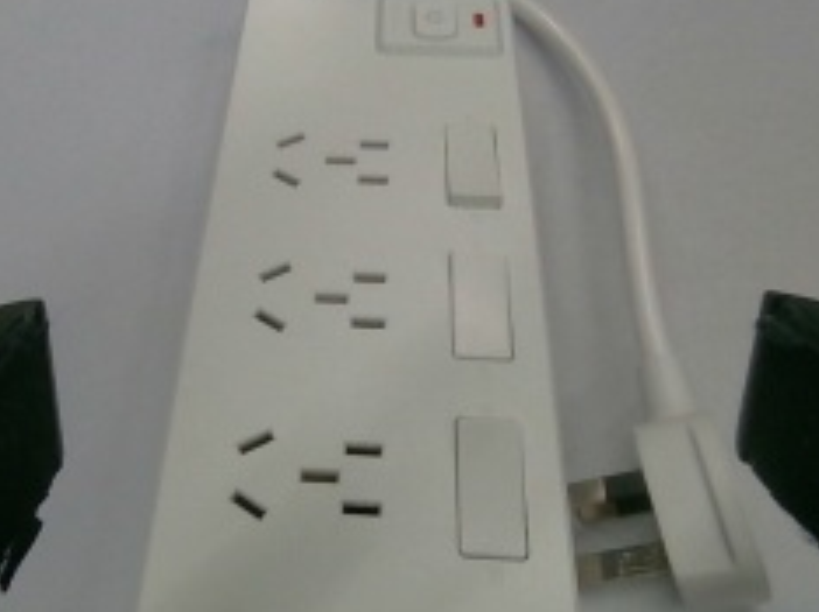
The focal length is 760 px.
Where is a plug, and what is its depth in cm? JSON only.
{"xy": [708, 554], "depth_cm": 14.3}
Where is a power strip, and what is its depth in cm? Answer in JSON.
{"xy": [362, 571], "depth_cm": 15.0}
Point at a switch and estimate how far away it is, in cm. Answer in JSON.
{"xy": [474, 190], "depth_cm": 20.0}
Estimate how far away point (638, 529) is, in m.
0.17
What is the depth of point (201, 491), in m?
0.16
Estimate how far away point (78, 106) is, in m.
0.26
